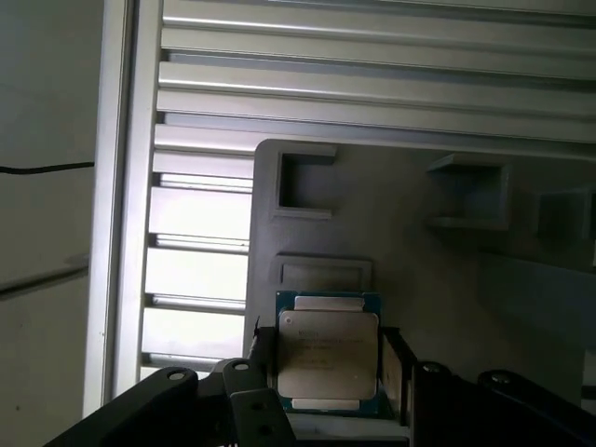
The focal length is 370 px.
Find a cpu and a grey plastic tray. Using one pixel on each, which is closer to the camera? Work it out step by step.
Cpu: at (328, 358), depth ≈ 15.4 cm
Grey plastic tray: at (410, 242), depth ≈ 23.0 cm
Depths: 15.4 < 23.0
Closer to the camera: cpu
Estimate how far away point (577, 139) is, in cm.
23.4
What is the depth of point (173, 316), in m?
0.240
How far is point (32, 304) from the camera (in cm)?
105.5
